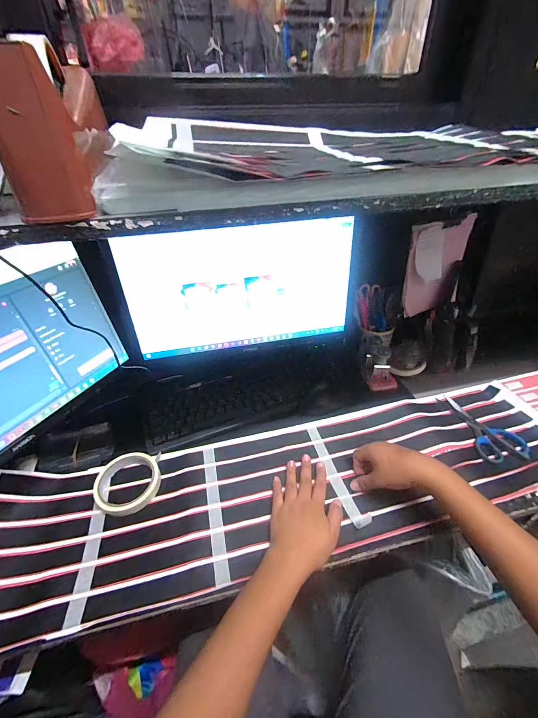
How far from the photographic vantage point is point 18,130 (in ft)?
0.673

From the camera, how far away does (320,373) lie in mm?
627

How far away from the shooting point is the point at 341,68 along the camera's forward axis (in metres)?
1.837

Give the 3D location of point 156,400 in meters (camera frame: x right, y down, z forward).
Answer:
(-0.204, 0.075, 0.549)

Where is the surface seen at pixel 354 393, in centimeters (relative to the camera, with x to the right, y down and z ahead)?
(17.6, 7.2, 62.5)

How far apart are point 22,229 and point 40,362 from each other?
0.267 metres

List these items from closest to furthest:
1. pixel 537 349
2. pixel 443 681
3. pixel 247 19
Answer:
1. pixel 443 681
2. pixel 537 349
3. pixel 247 19

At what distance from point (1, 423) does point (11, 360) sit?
8.7cm

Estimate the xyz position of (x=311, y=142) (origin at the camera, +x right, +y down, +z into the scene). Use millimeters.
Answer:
(58, -294, 411)

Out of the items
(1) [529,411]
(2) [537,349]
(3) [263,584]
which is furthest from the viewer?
(2) [537,349]

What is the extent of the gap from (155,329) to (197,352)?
0.298 ft

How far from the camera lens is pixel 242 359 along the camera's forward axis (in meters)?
0.609

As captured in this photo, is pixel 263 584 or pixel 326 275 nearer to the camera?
pixel 263 584

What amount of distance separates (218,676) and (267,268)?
53.6 cm

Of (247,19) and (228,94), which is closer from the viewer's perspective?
(228,94)

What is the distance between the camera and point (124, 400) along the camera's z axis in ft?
1.736

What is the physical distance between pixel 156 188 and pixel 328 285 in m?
0.403

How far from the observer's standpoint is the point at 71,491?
0.477 metres

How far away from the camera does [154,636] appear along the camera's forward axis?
23.70 inches

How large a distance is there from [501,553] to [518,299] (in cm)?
63.6

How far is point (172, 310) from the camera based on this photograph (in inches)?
21.12

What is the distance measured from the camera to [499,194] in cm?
30.7
